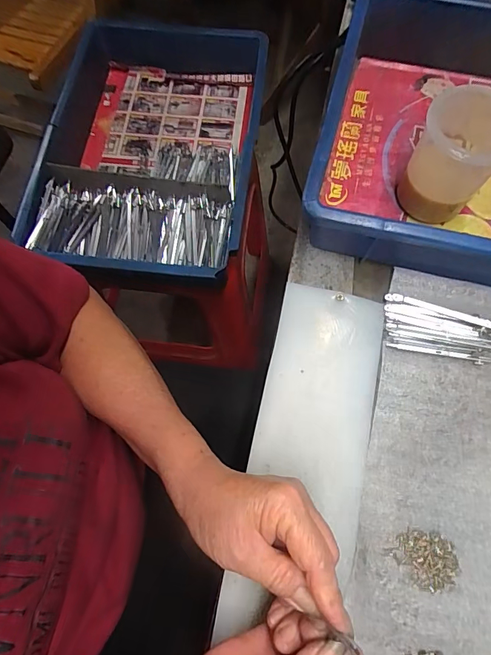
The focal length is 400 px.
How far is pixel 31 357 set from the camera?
28.7 cm

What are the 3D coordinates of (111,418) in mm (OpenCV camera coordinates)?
(-98, 67, 295)

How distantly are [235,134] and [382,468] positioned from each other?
0.537m

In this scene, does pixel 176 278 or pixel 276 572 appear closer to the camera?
pixel 276 572

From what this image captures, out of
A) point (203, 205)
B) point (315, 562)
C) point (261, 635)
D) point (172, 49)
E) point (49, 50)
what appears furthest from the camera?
point (49, 50)

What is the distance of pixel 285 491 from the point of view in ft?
0.762

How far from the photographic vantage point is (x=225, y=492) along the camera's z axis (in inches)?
9.47

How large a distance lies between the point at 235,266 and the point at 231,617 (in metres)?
0.419

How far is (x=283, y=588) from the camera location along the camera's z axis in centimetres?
22.4

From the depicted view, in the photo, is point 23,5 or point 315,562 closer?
point 315,562

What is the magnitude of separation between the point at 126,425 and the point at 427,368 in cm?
25.7

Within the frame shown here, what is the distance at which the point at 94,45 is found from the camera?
0.646 m

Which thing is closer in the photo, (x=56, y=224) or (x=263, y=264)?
(x=56, y=224)

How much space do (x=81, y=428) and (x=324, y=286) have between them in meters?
0.242

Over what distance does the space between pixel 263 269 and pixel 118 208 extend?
0.574 metres

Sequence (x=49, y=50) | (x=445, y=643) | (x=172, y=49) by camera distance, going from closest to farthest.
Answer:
1. (x=445, y=643)
2. (x=172, y=49)
3. (x=49, y=50)

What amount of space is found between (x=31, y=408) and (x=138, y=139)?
513 millimetres

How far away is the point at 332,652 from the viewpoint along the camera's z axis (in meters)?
0.213

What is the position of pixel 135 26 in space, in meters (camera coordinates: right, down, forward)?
(-0.162, -0.443, 0.609)

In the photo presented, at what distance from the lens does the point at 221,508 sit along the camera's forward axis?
234 mm

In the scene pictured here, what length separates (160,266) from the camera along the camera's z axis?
0.492 metres

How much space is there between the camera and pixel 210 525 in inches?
9.18

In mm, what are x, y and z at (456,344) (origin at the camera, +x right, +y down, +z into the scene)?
(184, 15, 352)
